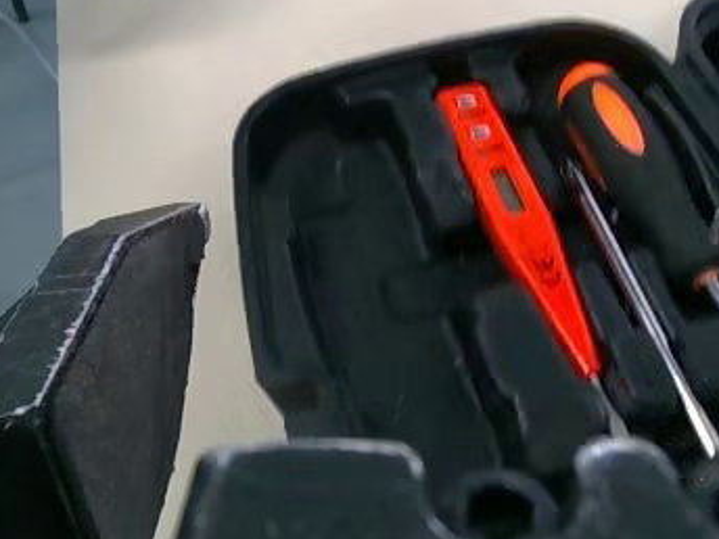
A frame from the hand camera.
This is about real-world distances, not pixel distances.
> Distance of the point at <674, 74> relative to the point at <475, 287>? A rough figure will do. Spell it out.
ten centimetres
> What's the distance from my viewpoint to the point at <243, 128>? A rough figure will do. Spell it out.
twenty-five centimetres
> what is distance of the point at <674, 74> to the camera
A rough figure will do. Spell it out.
twenty-six centimetres
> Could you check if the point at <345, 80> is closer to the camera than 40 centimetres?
yes
